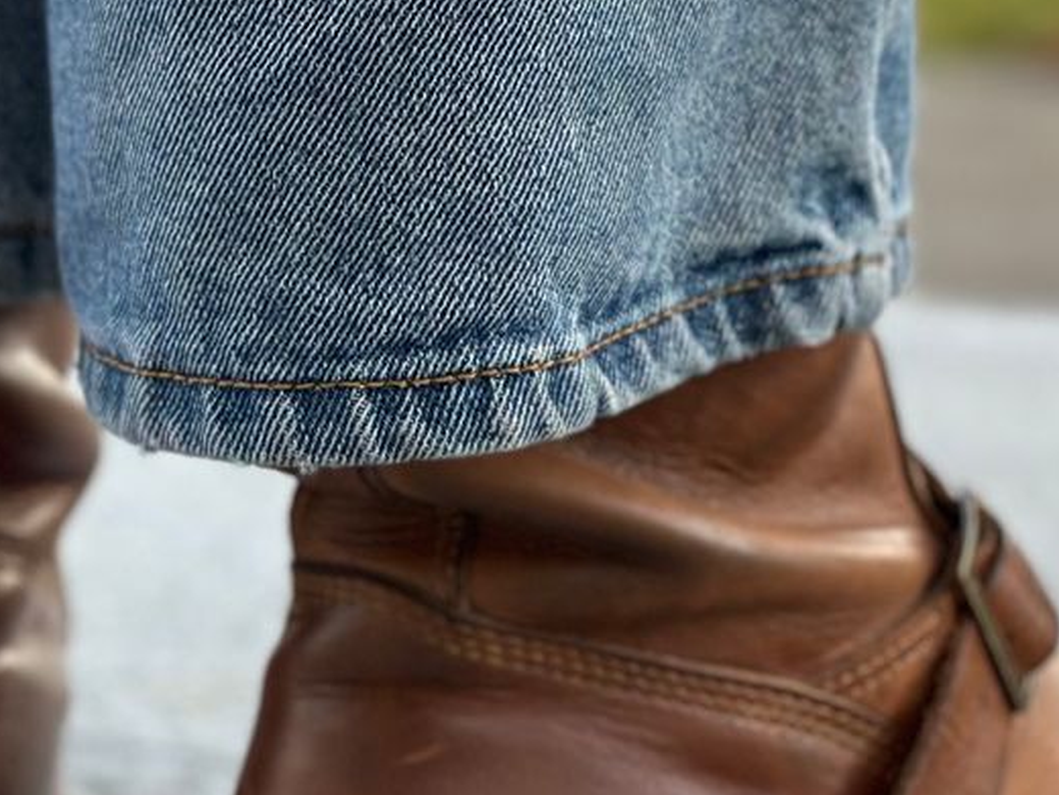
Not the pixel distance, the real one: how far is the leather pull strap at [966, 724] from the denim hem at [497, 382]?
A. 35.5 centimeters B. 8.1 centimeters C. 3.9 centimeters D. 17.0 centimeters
D
